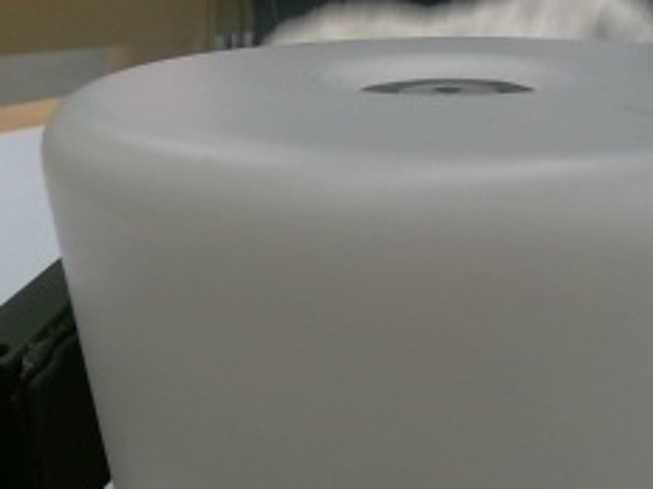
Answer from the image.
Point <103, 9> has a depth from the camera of 1.6 meters.
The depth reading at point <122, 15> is 1.7 meters.
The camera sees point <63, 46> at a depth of 1.6 meters.
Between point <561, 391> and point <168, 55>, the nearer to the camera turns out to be point <561, 391>.
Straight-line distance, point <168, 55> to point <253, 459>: 1.9 meters.
